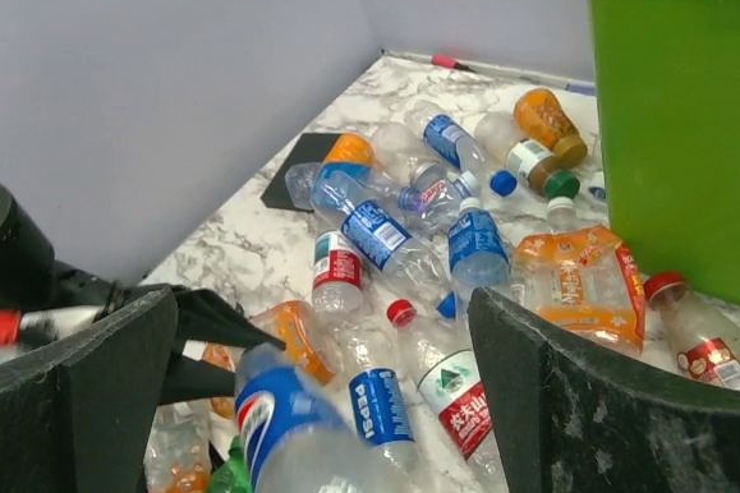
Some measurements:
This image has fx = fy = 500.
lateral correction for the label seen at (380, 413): right
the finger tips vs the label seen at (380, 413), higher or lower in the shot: higher
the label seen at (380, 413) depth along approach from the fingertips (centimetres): 10
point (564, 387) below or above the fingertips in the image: below
